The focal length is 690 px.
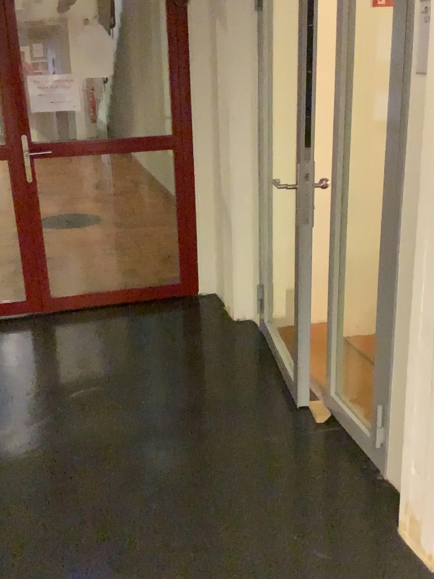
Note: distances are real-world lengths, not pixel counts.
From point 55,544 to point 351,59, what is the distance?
7.12 feet

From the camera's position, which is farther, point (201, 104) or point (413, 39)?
point (201, 104)

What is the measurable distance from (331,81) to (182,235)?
1965mm

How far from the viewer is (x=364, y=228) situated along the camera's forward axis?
10.0ft

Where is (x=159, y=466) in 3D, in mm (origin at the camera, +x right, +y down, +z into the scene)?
(-235, 722, 2823)

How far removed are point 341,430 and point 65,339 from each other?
1841 mm

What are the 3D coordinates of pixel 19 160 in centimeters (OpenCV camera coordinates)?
(-120, -78, 417)

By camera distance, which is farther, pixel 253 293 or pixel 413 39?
pixel 253 293

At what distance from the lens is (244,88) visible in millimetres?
3896

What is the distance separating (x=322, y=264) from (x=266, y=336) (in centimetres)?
108

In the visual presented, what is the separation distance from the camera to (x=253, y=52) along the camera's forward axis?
3.64 metres

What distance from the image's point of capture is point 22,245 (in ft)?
14.2

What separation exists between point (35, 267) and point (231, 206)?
1.32m

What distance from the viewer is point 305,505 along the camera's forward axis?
2.55 m

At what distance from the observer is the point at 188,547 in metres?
2.35

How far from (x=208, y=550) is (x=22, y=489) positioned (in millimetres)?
812

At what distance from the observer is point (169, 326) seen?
4.27m

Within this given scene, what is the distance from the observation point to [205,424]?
124 inches

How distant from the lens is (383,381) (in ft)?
8.80

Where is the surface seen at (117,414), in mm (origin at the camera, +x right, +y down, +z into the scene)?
(-470, 588, 3250)
